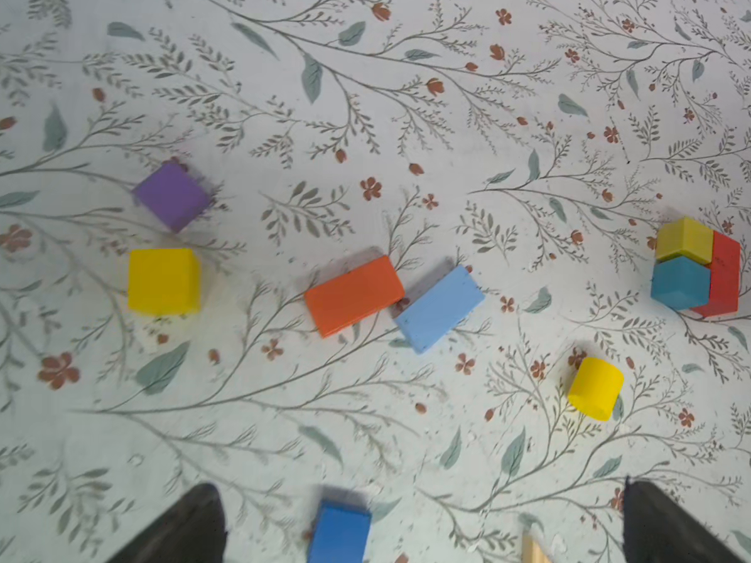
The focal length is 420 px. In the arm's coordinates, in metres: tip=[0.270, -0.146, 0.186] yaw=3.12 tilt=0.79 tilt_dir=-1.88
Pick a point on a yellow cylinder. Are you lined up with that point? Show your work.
Yellow cylinder: at (595, 388)
Where the gripper would land, going straight down: (341, 439)
Error right in the image ≈ 0.168 m
Error up in the image ≈ 0.027 m
Image right, in the arm's axes = (cos(yaw), sin(yaw)) = (cos(3.12), sin(3.12)) = (-1.000, 0.022)
Image up, in the arm's axes = (-sin(yaw), cos(yaw)) = (-0.022, -1.000)
Move = error right · image right + error up · image up = 0.168 · (-1.000, 0.022) + 0.027 · (-0.022, -1.000) = (-0.169, -0.023) m
Goal = tip + move = (0.270, -0.146) + (-0.169, -0.023) = (0.101, -0.169) m
Length of the move = √((-0.169)² + (-0.023)²) = 0.171 m
Lined up (within 0.02 m)? 0.171 ≥ 0.02, so no
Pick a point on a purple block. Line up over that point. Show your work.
Purple block: at (167, 192)
Where the gripper would land, going straight down: (341, 439)
Error right in the image ≈ -0.111 m
Error up in the image ≈ 0.135 m
Image right, in the arm's axes = (cos(yaw), sin(yaw)) = (cos(3.12), sin(3.12)) = (-1.000, 0.022)
Image up, in the arm's axes = (-sin(yaw), cos(yaw)) = (-0.022, -1.000)
Move = error right · image right + error up · image up = -0.111 · (-1.000, 0.022) + 0.135 · (-0.022, -1.000) = (0.108, -0.137) m
Goal = tip + move = (0.270, -0.146) + (0.108, -0.137) = (0.378, -0.283) m
Length of the move = √(0.108² + (-0.137)²) = 0.174 m
Already lined up (within 0.02 m)? 0.174 ≥ 0.02, so no
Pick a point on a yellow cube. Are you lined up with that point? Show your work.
Yellow cube: at (164, 270)
Where the gripper would land, going straight down: (341, 439)
Error right in the image ≈ -0.102 m
Error up in the image ≈ 0.086 m
Image right, in the arm's axes = (cos(yaw), sin(yaw)) = (cos(3.12), sin(3.12)) = (-1.000, 0.022)
Image up, in the arm's axes = (-sin(yaw), cos(yaw)) = (-0.022, -1.000)
Move = error right · image right + error up · image up = -0.102 · (-1.000, 0.022) + 0.086 · (-0.022, -1.000) = (0.100, -0.088) m
Goal = tip + move = (0.270, -0.146) + (0.100, -0.088) = (0.370, -0.234) m
Length of the move = √(0.100² + (-0.088)²) = 0.133 m
Lined up (within 0.02 m)? 0.133 ≥ 0.02, so no
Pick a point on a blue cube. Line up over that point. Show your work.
Blue cube: at (679, 275)
Where the gripper would land, going straight down: (341, 439)
Error right in the image ≈ 0.260 m
Error up in the image ≈ 0.109 m
Image right, in the arm's axes = (cos(yaw), sin(yaw)) = (cos(3.12), sin(3.12)) = (-1.000, 0.022)
Image up, in the arm's axes = (-sin(yaw), cos(yaw)) = (-0.022, -1.000)
Move = error right · image right + error up · image up = 0.260 · (-1.000, 0.022) + 0.109 · (-0.022, -1.000) = (-0.262, -0.103) m
Goal = tip + move = (0.270, -0.146) + (-0.262, -0.103) = (0.008, -0.249) m
Length of the move = √((-0.262)² + (-0.103)²) = 0.282 m
Already lined up (within 0.02 m)? 0.282 ≥ 0.02, so no
